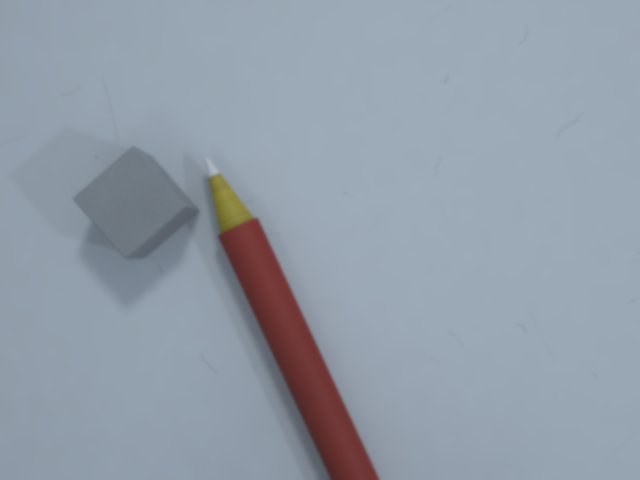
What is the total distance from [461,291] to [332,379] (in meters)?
0.050

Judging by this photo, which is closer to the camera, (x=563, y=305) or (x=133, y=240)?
(x=133, y=240)

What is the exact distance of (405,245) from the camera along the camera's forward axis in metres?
0.222

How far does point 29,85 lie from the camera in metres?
0.223

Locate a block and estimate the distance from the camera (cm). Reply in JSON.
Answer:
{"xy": [136, 204], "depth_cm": 19.9}

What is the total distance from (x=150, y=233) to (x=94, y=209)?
0.018 m

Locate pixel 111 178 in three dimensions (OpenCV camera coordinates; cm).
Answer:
(-6.0, -1.8, 19.9)

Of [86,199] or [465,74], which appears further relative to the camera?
[465,74]

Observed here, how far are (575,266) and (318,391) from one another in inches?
3.60

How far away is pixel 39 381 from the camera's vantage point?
0.727 ft

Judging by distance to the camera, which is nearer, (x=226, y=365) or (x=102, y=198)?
(x=102, y=198)

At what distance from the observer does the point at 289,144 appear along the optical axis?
0.223 meters

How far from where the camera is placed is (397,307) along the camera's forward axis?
0.728 feet

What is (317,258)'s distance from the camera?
222 mm

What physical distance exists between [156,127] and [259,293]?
0.064 meters

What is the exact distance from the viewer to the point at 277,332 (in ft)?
0.683

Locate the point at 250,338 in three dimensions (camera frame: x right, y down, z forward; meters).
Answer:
(-0.022, 0.032, 0.222)

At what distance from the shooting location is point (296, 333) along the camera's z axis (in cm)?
20.9
